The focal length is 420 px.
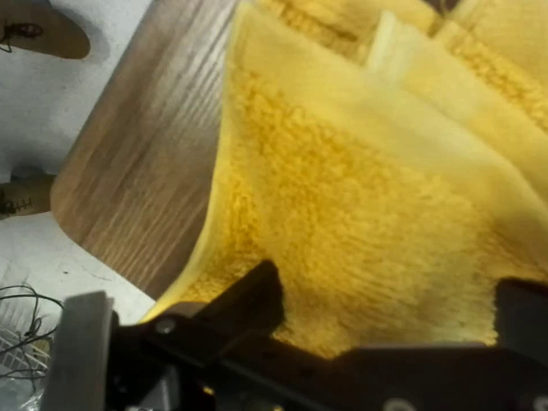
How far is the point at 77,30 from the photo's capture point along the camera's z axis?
0.851 m

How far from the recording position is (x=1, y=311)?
1187 millimetres

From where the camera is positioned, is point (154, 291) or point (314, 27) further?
point (154, 291)

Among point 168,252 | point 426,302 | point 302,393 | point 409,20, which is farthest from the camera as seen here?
point 168,252

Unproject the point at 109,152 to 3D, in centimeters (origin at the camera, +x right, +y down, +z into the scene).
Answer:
(-5.8, -1.9, 15.5)

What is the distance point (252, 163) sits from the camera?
0.132m

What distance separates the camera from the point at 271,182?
13.1cm

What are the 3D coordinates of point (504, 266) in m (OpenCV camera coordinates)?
(0.070, 0.019, 0.123)

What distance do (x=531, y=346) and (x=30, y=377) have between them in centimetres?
127.5

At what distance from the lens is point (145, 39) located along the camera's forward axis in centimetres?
13.6

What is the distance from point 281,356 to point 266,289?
0.148 ft

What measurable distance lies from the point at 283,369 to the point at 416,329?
7.0 cm

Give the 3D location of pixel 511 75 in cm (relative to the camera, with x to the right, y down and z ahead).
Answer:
(6.3, -3.5, 10.7)

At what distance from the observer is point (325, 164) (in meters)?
0.124

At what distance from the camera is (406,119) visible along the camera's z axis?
11.4 cm

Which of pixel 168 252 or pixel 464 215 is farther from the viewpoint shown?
pixel 168 252

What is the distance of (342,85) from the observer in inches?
4.55

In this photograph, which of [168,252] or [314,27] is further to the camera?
[168,252]

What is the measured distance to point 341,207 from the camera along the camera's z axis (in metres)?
0.127

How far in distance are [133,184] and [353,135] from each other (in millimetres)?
84

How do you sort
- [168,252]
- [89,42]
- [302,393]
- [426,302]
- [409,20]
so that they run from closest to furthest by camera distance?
[302,393]
[409,20]
[426,302]
[168,252]
[89,42]

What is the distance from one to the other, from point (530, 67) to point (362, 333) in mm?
93

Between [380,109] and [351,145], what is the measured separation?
0.013 meters
